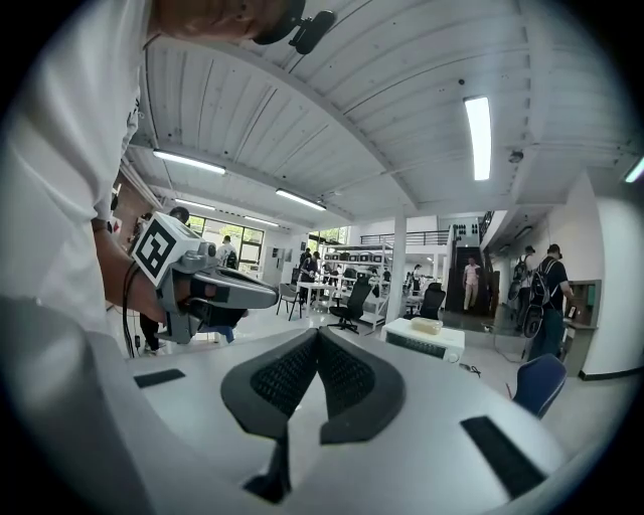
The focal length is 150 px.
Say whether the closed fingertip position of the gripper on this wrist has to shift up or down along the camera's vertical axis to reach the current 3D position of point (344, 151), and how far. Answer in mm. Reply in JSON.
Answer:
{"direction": "up", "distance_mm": 1598}

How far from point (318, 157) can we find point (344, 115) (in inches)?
34.54

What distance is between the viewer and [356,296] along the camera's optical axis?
2948 mm

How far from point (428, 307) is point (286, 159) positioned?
371.9cm

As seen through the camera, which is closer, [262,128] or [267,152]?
[262,128]

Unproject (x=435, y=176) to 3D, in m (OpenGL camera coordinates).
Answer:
(1.934, 1.352, -2.042)

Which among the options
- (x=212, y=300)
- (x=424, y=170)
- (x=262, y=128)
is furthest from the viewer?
(x=424, y=170)

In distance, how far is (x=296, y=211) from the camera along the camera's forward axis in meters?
4.721

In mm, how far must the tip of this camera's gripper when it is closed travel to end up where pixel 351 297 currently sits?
3089

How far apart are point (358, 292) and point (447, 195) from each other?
2.733 metres

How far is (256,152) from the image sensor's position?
2082 millimetres

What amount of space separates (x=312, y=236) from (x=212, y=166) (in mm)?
4185

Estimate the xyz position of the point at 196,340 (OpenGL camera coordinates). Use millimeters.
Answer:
(-1720, -1169, -1597)

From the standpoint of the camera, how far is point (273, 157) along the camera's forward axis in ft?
7.244

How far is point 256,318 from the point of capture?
299.3 cm

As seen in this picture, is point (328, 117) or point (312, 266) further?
point (312, 266)

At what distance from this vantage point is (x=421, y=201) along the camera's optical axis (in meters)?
2.991

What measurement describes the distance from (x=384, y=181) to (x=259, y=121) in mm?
2283

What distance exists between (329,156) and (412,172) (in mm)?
1391

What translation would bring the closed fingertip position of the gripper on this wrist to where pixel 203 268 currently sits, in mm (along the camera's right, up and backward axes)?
(-149, 37, -67)

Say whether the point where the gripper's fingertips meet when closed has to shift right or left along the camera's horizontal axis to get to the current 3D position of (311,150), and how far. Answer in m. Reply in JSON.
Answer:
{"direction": "left", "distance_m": 0.135}

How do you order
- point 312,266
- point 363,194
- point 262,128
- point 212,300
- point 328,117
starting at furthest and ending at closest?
point 312,266, point 363,194, point 262,128, point 328,117, point 212,300

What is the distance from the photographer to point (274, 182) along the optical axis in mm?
2862

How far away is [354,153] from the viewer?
197.5 cm

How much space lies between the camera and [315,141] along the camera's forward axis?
1.820 metres

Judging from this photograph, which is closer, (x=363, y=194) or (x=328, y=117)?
(x=328, y=117)

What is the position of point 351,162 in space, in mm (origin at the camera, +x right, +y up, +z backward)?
(496, 1513, -2197)
